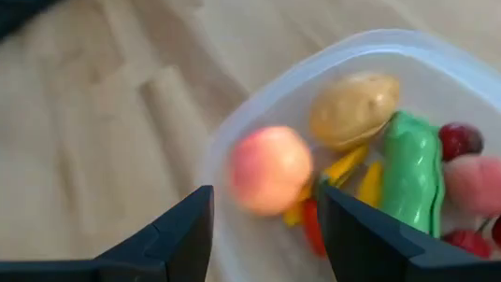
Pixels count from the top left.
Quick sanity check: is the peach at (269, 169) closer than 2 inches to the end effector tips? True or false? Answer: false
